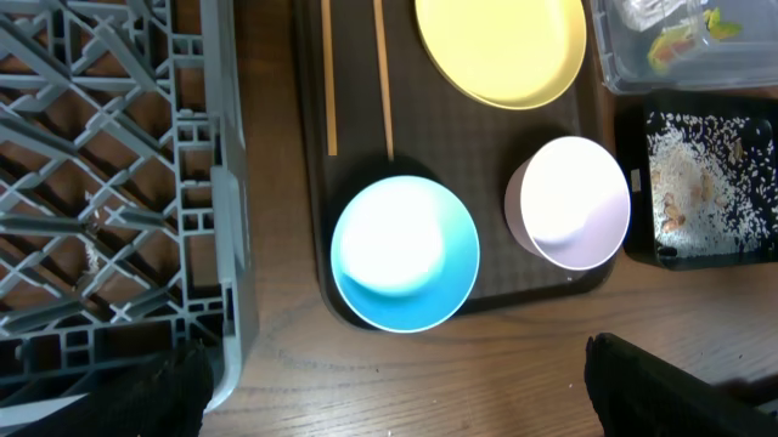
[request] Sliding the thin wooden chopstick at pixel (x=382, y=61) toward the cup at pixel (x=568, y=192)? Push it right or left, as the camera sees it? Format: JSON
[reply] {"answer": "right"}
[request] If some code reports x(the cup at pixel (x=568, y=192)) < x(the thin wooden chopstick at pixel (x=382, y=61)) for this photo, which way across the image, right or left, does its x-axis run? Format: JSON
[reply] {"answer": "left"}
